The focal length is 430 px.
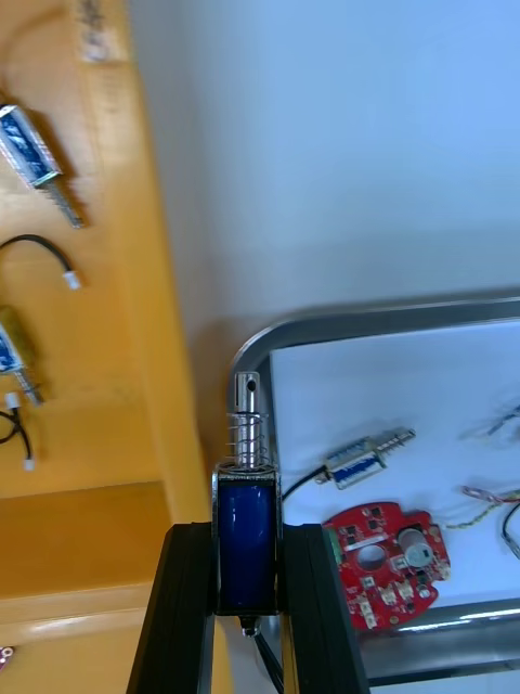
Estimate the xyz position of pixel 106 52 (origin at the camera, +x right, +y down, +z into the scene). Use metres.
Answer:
(-0.042, -0.083, 0.122)

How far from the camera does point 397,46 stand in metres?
0.18

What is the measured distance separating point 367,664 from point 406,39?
36.0cm

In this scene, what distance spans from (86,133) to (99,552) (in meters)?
0.20

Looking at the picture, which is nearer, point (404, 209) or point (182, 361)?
point (182, 361)

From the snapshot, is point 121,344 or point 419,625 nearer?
point 121,344

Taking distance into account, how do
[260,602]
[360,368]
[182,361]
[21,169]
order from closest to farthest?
[260,602], [182,361], [21,169], [360,368]

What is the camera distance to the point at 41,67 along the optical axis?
17.8cm

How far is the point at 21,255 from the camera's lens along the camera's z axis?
0.665 feet

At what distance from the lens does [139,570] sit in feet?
0.64

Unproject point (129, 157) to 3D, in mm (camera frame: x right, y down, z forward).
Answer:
(-38, -56, 133)

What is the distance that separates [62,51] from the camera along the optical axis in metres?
0.18

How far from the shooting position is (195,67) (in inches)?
7.25

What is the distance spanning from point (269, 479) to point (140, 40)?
18.6cm

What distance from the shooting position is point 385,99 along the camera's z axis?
192mm

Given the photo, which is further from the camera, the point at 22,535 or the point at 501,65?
the point at 22,535

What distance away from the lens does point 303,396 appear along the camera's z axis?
9.30 inches

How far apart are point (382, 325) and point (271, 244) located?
0.219ft

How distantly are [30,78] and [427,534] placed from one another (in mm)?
322

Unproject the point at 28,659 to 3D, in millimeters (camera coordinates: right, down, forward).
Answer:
(-151, 221, 288)

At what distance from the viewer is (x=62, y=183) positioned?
0.19m

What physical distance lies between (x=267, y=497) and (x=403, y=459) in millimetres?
185

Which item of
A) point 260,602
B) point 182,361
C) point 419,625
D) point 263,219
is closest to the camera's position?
point 260,602
